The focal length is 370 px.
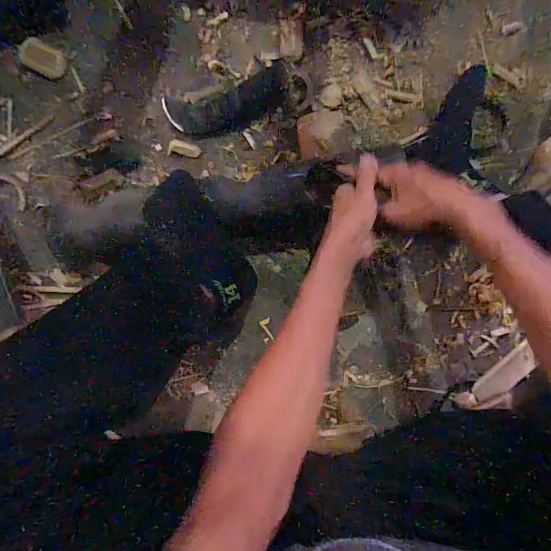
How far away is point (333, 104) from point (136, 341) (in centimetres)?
44.1

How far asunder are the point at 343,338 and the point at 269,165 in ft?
1.008

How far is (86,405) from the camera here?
43.8cm

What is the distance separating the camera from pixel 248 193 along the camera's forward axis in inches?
22.45

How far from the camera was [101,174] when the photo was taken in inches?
21.25

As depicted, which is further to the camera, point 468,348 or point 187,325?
point 468,348

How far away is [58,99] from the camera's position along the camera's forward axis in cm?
51.2

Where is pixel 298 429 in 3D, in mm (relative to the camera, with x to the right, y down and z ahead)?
(19, 129, 305)

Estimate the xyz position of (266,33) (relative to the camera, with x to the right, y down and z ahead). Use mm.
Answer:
(-13, -347, 524)

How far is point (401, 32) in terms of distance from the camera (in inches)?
21.10

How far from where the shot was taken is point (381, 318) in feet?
2.013

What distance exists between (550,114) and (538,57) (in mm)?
92

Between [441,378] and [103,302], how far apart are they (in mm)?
546

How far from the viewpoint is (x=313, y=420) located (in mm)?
319

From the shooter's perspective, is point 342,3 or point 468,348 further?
point 468,348

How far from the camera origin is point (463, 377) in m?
0.619

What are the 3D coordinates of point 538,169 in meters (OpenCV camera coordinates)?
(0.378, -0.153, 0.524)

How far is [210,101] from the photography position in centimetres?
53.6

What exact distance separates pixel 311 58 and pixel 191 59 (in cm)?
17.3

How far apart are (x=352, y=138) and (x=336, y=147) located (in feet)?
0.133
